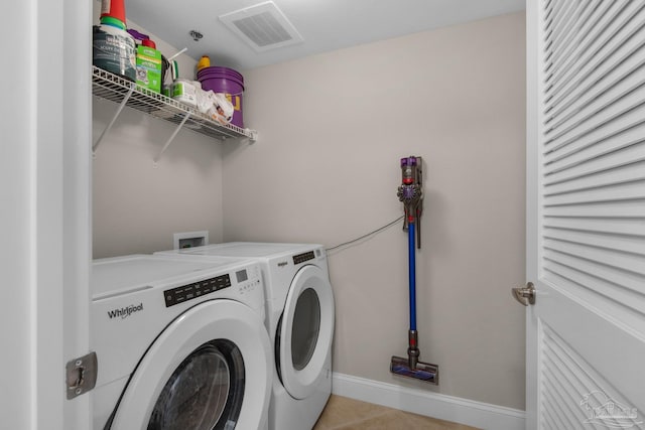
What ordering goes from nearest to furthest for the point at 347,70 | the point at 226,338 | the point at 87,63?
the point at 87,63
the point at 226,338
the point at 347,70

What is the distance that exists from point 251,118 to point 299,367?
161 centimetres

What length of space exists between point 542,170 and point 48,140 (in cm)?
110

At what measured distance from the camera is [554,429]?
761mm

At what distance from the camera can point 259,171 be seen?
2031 millimetres

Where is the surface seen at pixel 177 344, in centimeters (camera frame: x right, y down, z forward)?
(-37, 33, 75)

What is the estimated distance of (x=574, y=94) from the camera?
691 millimetres

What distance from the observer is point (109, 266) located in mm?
1086

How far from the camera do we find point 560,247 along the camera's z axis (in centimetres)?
76

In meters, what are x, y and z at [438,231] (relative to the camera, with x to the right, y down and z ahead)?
(0.64, 0.09, 1.63)

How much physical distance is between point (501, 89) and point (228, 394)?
186 cm

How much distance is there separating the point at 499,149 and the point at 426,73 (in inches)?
22.9

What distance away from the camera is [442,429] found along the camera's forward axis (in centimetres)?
154

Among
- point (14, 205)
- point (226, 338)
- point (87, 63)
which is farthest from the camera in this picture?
point (226, 338)

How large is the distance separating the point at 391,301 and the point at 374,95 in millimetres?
1230

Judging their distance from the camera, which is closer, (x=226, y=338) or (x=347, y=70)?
(x=226, y=338)

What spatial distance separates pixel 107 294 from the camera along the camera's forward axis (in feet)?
2.20

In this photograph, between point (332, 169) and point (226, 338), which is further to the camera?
point (332, 169)

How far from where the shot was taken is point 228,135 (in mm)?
2004

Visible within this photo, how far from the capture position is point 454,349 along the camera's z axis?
5.25 feet

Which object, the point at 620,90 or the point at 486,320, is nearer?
the point at 620,90

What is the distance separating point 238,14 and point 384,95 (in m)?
0.88

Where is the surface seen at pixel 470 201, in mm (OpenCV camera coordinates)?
(791, -70, 1571)
